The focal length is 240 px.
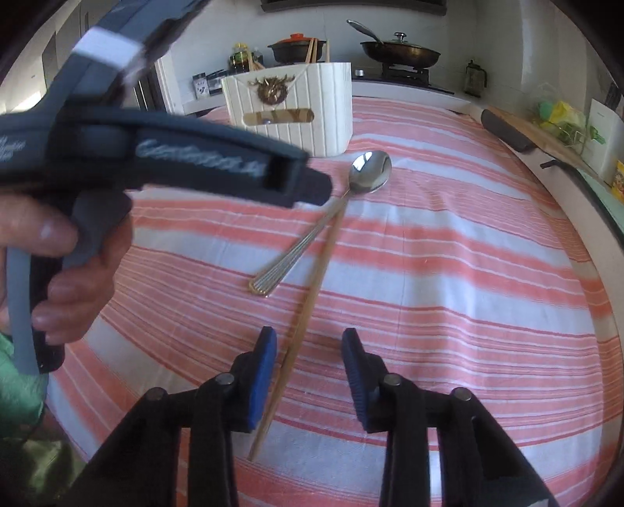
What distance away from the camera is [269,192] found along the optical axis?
0.069m

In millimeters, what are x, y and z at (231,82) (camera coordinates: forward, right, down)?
(217, -94, -230)

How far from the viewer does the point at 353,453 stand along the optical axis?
8.5cm

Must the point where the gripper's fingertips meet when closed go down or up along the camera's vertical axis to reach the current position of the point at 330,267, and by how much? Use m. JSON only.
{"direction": "up", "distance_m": 0.038}

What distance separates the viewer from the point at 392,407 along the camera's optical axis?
0.217 feet

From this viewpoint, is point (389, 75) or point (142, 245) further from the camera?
point (389, 75)

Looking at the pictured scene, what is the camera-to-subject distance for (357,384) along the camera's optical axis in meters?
0.079

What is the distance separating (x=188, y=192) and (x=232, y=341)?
0.210 m

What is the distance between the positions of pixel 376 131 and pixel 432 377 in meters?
0.369

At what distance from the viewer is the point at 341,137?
0.868 feet

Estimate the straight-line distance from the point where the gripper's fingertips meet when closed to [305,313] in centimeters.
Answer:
1.5

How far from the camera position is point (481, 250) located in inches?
6.23

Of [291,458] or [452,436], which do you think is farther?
[291,458]

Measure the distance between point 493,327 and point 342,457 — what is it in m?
0.119

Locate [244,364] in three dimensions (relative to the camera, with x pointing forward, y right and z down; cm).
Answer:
(8.5, -2.4, 3.7)

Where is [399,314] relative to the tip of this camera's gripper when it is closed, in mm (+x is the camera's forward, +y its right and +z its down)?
(5, 54, -10)

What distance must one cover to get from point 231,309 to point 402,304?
0.351ft

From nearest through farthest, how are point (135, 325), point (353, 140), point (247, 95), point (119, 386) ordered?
1. point (119, 386)
2. point (135, 325)
3. point (247, 95)
4. point (353, 140)

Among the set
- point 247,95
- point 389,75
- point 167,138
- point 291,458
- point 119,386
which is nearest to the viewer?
point 167,138

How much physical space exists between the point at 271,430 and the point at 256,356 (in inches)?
1.74

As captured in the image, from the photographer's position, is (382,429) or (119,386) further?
(119,386)

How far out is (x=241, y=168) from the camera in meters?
0.061

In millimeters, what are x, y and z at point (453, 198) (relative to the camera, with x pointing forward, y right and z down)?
(206, 150, -73)

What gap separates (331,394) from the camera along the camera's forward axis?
0.107 metres

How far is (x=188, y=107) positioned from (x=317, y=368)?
101.6cm

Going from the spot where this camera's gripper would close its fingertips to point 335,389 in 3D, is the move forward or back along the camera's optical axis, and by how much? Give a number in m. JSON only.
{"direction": "back", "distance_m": 0.021}

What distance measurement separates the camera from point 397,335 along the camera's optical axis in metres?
0.125
